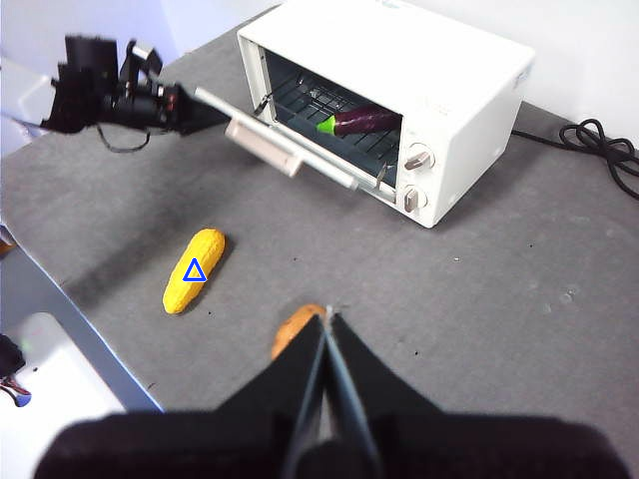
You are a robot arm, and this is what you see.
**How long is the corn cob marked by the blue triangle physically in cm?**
13.1 centimeters

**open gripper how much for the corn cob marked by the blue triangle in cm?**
4.7 centimeters

